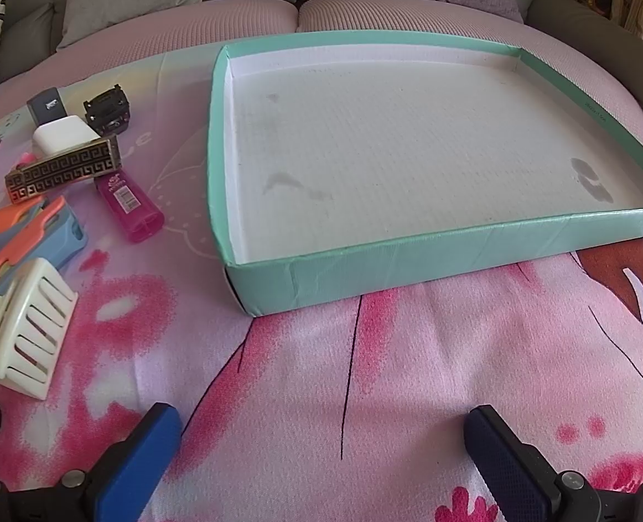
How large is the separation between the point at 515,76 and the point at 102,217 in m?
0.368

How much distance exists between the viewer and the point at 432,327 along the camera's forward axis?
0.117 m

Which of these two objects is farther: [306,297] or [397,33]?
[397,33]

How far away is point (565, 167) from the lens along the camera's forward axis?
6.95 inches

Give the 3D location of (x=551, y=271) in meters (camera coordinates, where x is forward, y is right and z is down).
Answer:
(0.130, 0.105, 0.001)

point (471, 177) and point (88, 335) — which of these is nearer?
point (88, 335)

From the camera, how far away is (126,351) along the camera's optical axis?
11.1 centimetres

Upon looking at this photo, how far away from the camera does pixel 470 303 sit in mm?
122

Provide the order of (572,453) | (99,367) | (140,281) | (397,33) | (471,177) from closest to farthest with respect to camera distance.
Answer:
(572,453) < (99,367) < (140,281) < (471,177) < (397,33)

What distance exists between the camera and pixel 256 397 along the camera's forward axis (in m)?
0.103

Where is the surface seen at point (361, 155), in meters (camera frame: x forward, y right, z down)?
(0.172, 0.021, -0.056)

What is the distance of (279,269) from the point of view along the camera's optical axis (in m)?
0.096

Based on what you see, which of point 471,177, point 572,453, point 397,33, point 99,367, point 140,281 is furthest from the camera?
point 397,33

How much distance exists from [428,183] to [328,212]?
5.3 centimetres

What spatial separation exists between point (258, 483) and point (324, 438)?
25mm

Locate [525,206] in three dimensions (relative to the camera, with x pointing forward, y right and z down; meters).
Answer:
(0.152, 0.104, -0.031)

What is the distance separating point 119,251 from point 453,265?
14.4 centimetres

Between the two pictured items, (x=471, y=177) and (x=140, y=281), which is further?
(x=471, y=177)

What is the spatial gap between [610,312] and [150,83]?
38.4 cm

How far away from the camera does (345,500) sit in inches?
3.24

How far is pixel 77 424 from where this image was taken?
9.3 centimetres

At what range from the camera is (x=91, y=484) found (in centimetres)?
5.5

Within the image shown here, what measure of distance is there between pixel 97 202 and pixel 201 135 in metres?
0.076
